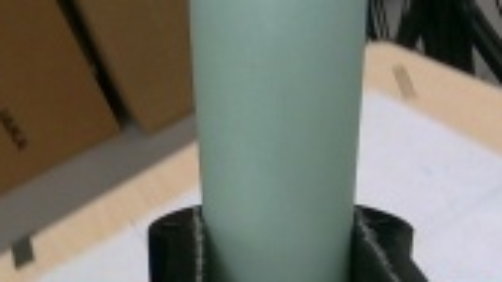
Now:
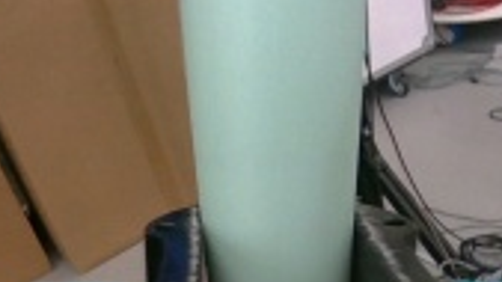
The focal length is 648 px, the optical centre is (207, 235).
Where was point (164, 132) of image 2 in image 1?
out of view
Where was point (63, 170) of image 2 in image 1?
[131, 25]
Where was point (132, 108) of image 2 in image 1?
out of view
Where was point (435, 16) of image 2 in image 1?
out of view
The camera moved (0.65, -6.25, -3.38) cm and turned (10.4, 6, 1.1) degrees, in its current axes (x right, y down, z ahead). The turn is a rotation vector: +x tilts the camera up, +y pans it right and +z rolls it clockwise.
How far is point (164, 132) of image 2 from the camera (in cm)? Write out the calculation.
In image 1: out of view, so can't triangulate
Estimated depth ≈ 206.1 cm
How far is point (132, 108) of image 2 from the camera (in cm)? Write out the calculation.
In image 1: out of view, so can't triangulate
Estimated depth ≈ 197.8 cm
